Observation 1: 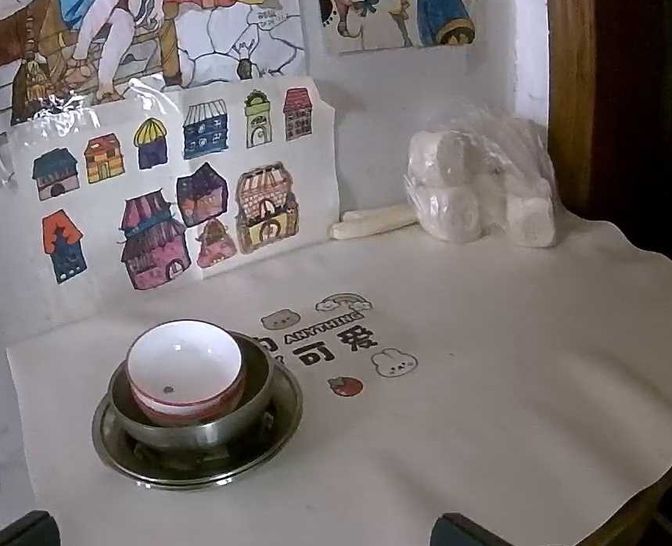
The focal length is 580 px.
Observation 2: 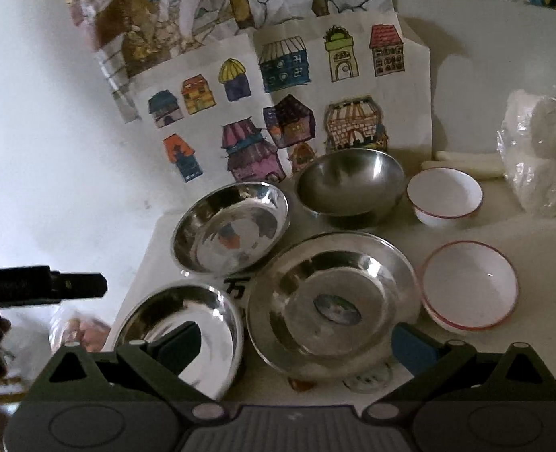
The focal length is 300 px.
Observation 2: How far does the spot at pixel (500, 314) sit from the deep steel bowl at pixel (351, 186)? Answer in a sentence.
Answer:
My estimate is 0.217 m.
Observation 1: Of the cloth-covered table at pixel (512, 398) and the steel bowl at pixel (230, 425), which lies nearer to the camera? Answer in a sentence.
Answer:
The nearer one is the steel bowl.
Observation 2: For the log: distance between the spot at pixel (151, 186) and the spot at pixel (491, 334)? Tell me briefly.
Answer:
0.496 m
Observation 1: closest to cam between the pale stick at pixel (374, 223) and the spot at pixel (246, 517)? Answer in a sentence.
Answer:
That's the spot at pixel (246, 517).
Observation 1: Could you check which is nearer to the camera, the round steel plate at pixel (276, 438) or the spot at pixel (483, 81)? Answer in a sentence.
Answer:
The round steel plate at pixel (276, 438) sits closer.
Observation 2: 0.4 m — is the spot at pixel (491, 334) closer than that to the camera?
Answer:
yes
